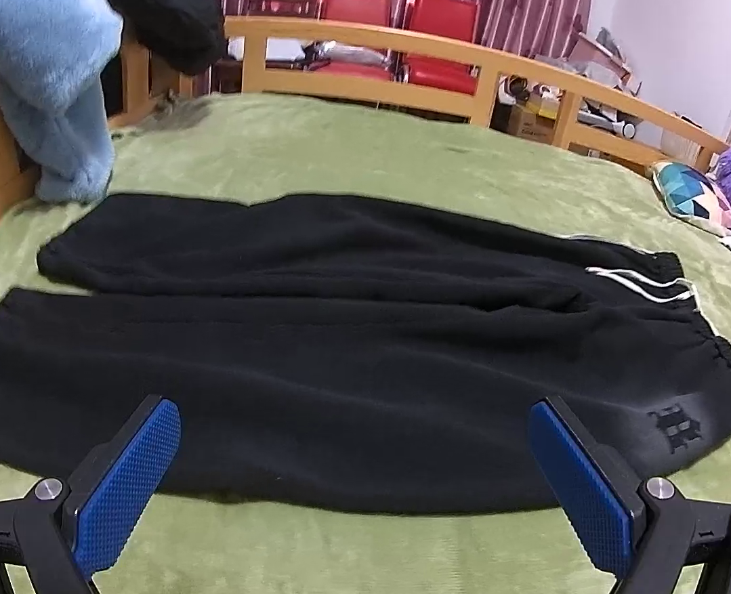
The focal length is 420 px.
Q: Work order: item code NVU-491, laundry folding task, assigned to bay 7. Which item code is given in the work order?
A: The item code given in the work order is NVU-491.
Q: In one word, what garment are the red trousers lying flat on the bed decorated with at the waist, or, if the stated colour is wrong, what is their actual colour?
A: Black
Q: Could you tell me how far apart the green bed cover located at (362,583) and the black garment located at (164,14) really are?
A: 35.5 inches
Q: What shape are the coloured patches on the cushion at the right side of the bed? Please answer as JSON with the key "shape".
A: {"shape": "triangle"}
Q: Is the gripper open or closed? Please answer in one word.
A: Open
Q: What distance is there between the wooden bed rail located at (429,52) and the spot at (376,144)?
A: 14.2 inches
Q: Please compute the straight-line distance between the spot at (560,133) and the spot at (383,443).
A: 45.7 inches
